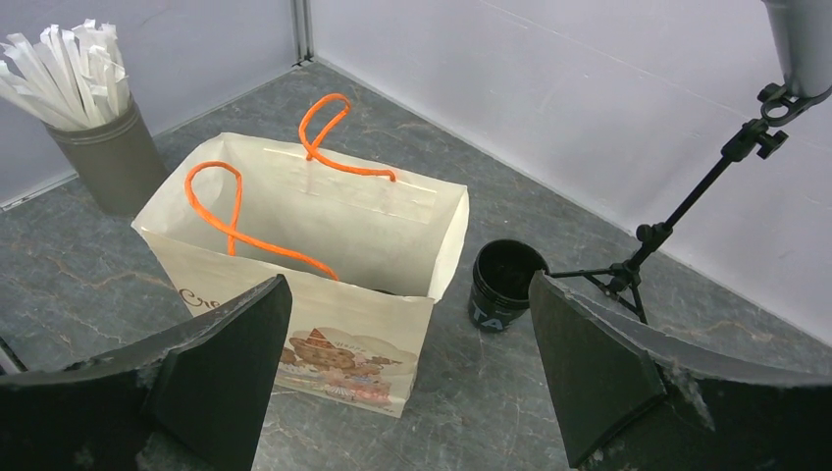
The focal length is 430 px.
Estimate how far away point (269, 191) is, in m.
0.393
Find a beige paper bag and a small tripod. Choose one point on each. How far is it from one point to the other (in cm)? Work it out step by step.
Beige paper bag: at (380, 228), depth ≈ 40.4 cm
Small tripod: at (775, 97), depth ≈ 38.2 cm
Difference in the image plane ≈ 38.0 cm
Depth difference = 40.4 - 38.2 = 2.2 cm
Distance = sqrt(difference in the image plane^2 + depth difference^2) = sqrt(38.0^2 + 2.2^2) = 38.1 cm
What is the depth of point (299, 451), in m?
0.452
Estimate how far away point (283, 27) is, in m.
0.905
